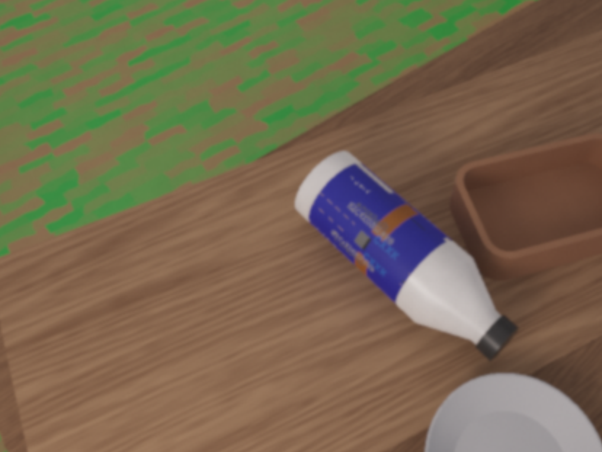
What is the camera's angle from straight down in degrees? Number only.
30
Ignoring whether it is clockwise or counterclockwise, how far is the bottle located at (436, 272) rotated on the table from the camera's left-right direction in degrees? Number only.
48
